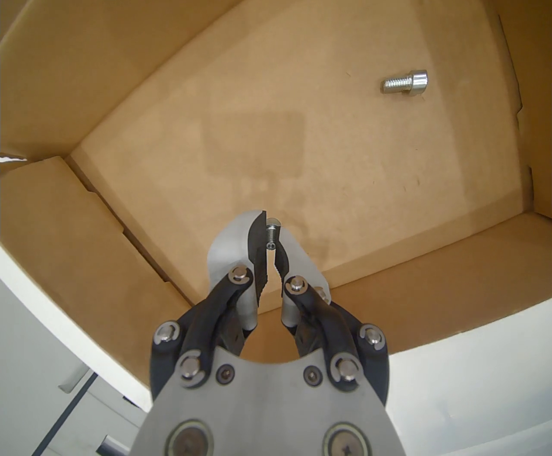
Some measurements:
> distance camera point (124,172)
15.5 cm, roughly.
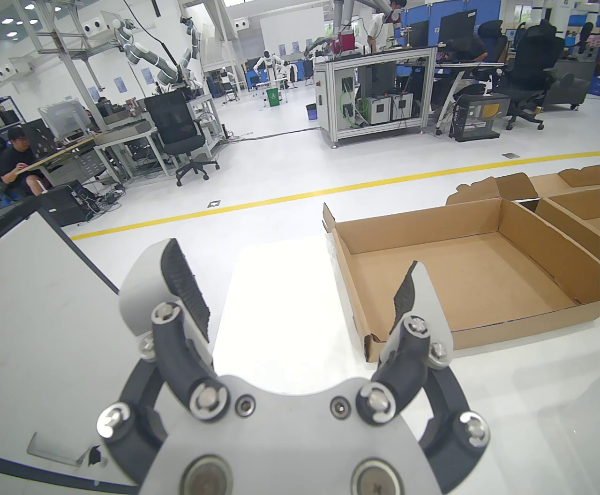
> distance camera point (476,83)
258.3 cm, roughly.
